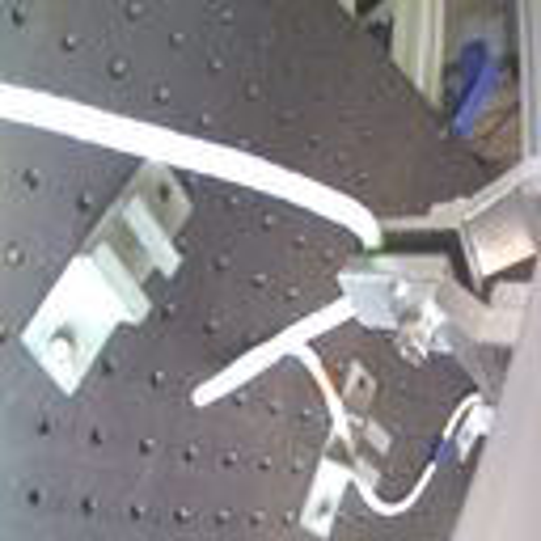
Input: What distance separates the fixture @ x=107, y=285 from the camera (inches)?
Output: Maybe 6.5 inches.
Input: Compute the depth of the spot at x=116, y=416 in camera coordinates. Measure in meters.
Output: 0.190 meters, roughly.
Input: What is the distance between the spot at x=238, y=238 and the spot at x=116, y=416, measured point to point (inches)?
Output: Straight line: 3.7 inches.
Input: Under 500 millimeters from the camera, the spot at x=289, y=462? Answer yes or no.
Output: yes
